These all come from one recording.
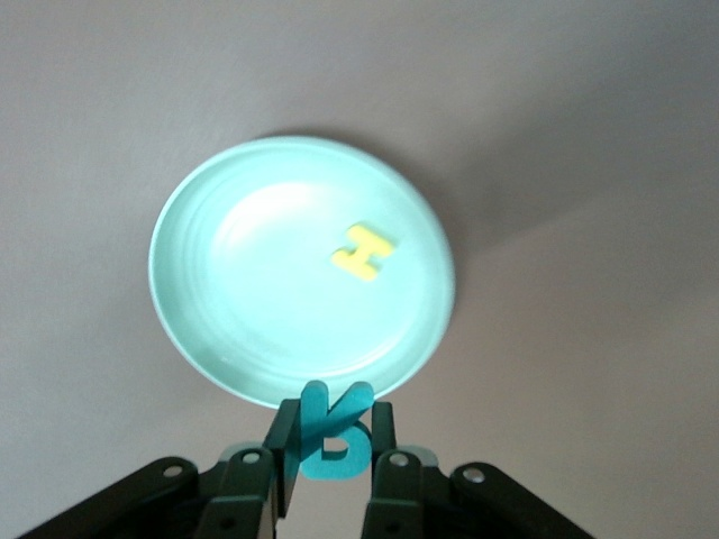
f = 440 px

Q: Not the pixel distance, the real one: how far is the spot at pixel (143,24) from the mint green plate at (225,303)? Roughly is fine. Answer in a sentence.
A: My estimate is 7 inches.
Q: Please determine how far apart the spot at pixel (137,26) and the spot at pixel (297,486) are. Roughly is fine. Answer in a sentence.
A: I get 15 inches.
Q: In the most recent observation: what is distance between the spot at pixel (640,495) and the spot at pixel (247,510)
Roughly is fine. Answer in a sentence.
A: My estimate is 17 inches.
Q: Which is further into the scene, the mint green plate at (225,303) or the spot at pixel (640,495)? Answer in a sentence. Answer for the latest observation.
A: The more distant is the spot at pixel (640,495).
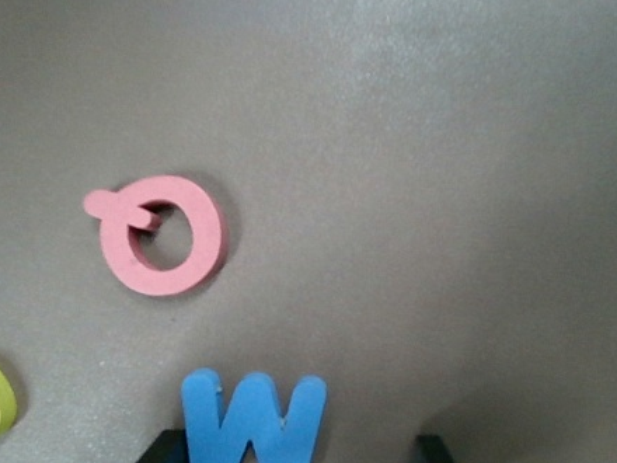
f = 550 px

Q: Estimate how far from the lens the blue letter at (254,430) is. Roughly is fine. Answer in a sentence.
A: The depth is 6 inches.
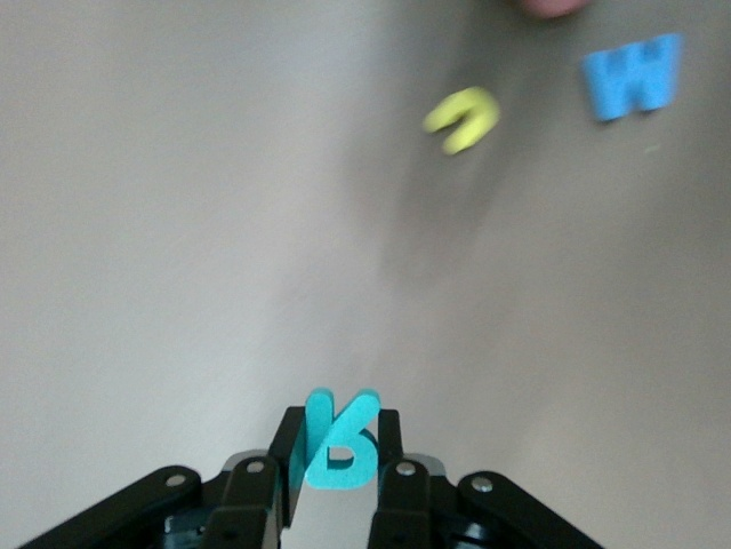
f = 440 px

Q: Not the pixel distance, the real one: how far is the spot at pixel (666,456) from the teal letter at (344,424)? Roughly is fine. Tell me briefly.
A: About 9 inches, straight-line.
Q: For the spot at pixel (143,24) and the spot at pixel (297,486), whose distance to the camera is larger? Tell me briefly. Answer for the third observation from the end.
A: The spot at pixel (297,486).
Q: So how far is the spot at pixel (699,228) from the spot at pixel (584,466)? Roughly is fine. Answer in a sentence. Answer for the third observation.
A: It comes to 6 inches.
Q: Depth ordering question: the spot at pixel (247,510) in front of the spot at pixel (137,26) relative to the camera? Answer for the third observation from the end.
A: Yes
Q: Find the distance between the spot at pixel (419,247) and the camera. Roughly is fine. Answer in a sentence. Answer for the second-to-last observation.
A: It's about 6 inches away.
